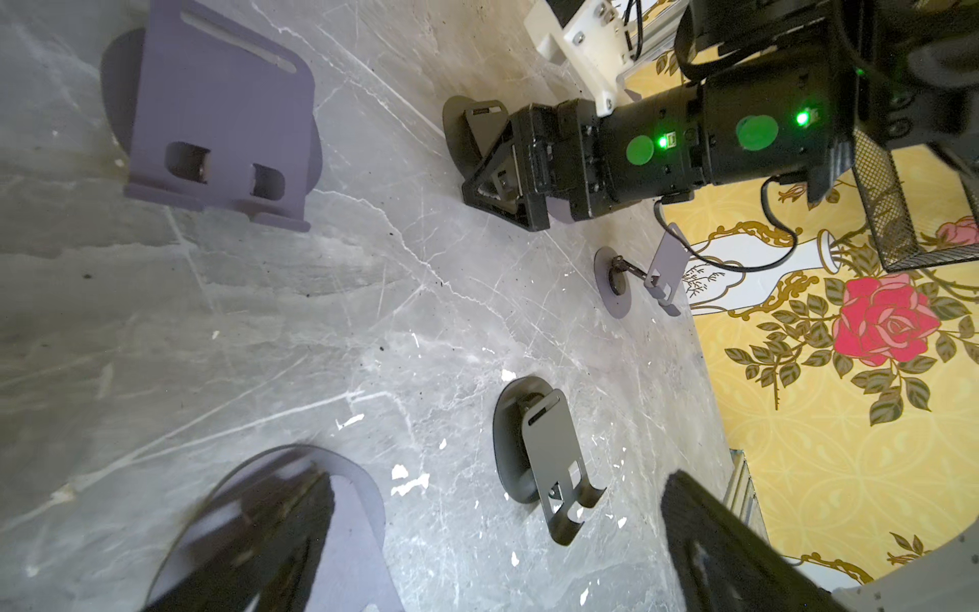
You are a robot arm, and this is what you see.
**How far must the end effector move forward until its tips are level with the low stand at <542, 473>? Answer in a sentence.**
Looking down the gripper's axis, the fingertips are behind the low stand at <542, 473> by 10 cm.

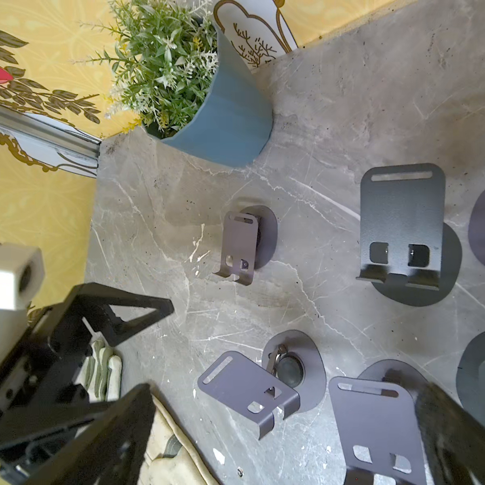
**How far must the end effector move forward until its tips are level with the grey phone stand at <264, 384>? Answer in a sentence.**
Looking down the gripper's axis, the fingertips are behind the grey phone stand at <264, 384> by 11 cm.

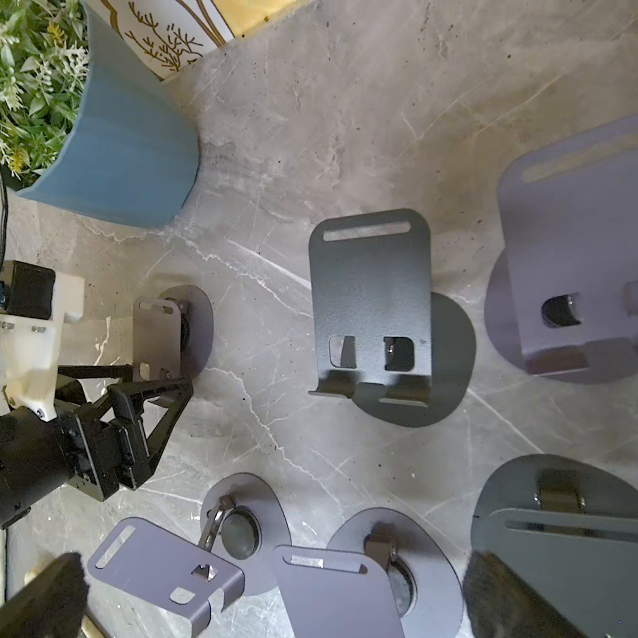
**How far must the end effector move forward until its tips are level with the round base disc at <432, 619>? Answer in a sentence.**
Looking down the gripper's axis, the fingertips are behind the round base disc at <432, 619> by 8 cm.

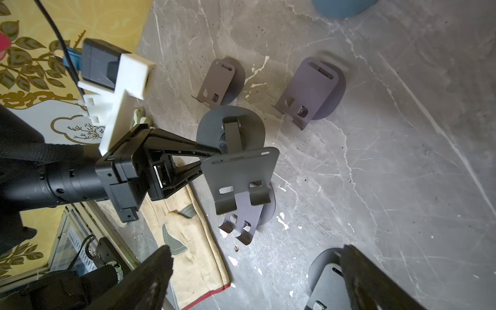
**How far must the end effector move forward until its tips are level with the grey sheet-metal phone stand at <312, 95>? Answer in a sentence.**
Looking down the gripper's axis, the fingertips are behind the grey sheet-metal phone stand at <312, 95> by 19 cm.

